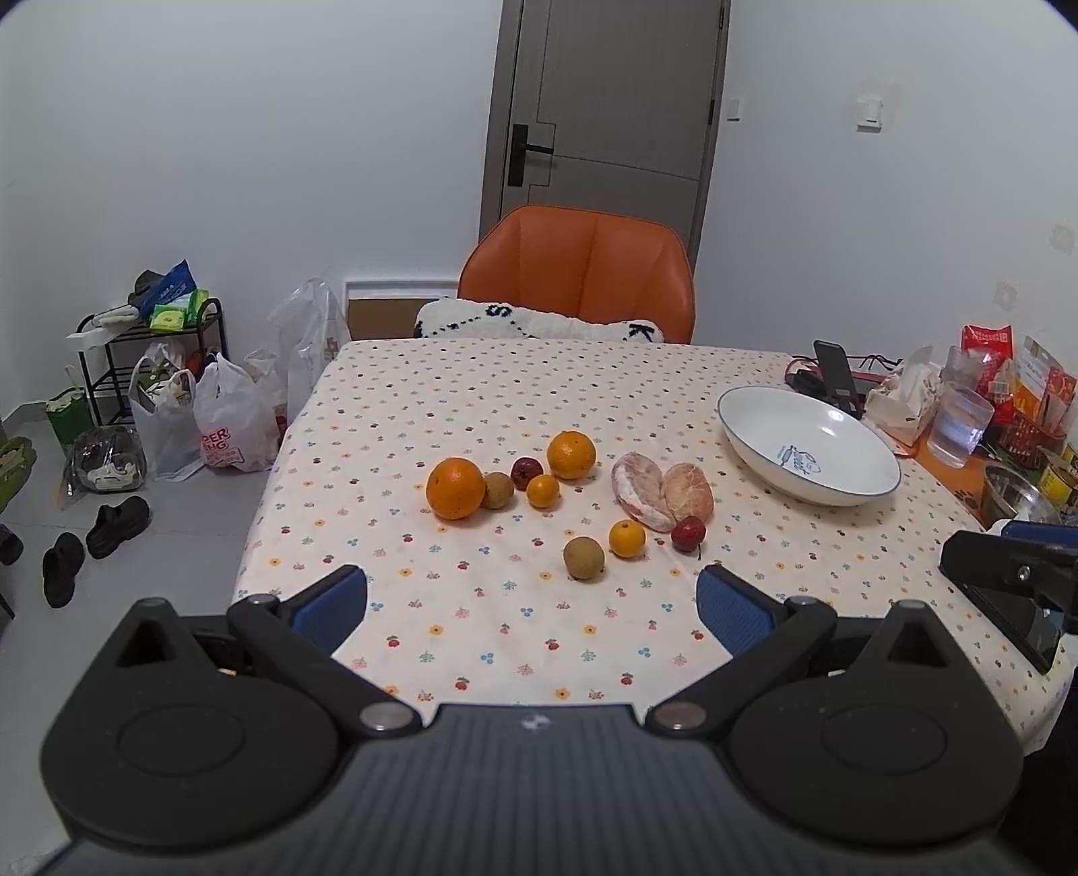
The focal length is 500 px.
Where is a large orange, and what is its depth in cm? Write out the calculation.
Pixel: (455, 484)
Edge pixels: (455, 457), (455, 519)
Size in pixels = 519 - 457 = 62 px
Actual size ~ 4.2 cm
Depth = focal length * actual size / size in pixels = 500 * 4.2 / 62 = 33.9 cm
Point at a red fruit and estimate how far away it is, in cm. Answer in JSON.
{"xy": [525, 466], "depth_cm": 38.1}
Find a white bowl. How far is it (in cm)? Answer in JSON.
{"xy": [799, 442], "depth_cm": 49.4}
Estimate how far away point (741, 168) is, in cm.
150.5
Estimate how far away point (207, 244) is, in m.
1.467
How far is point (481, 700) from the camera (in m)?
0.231
